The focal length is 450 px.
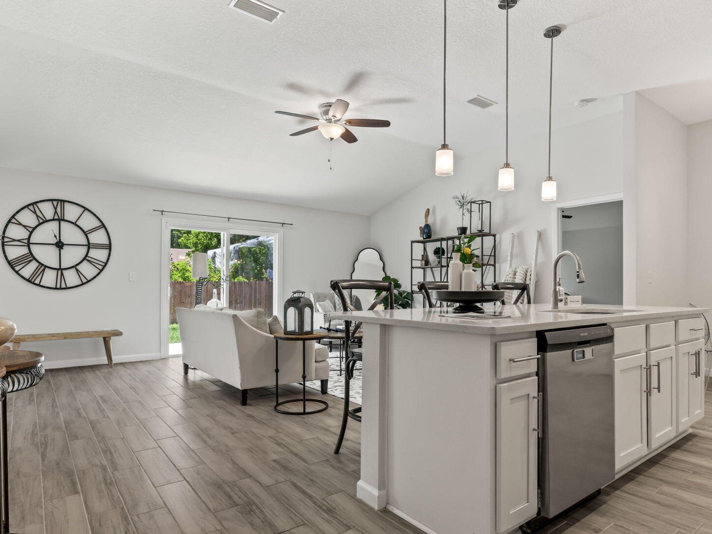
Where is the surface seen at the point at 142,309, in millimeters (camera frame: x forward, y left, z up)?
(6554, 3018, -620)

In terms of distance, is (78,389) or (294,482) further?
(78,389)

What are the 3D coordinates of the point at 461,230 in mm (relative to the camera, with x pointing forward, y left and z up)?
(6724, -1595, 532)

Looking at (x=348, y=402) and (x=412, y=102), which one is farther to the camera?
(x=412, y=102)

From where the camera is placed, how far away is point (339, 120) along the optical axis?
15.3 feet

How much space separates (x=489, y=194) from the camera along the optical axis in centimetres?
674

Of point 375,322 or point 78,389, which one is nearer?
point 375,322

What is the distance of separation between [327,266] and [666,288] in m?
5.33

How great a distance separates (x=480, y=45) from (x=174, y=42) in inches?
99.1

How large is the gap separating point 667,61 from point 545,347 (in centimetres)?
356

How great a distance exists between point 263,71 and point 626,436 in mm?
4149

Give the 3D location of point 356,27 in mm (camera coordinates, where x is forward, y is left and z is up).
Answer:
(3548, -17, 1810)

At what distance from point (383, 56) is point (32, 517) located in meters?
3.89

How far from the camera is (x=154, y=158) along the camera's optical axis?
6.05m

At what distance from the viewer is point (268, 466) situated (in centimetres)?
259

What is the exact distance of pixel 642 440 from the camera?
234 cm

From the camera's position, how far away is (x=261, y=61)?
4.20m

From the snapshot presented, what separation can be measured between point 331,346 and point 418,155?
10.6 ft

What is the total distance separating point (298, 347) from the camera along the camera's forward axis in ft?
14.3

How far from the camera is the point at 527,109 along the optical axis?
508cm

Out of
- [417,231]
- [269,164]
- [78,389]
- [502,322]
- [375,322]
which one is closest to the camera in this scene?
[502,322]

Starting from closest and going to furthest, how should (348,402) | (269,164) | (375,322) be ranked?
(375,322)
(348,402)
(269,164)

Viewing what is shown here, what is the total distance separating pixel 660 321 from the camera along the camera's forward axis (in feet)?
8.26
